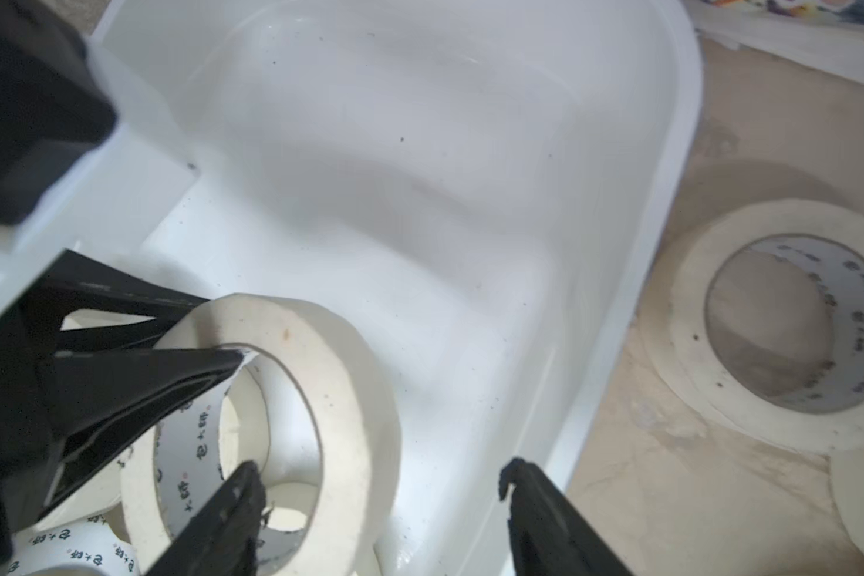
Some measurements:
Looking at the image, does the masking tape roll at pixel <285, 329> sit to the right of the end effector? Nope
Where is the masking tape roll at pixel <285, 329> vertically relative to where my hand is pointing, in the wrist camera image? I need it in mm. Number only. Count down as positive. -6
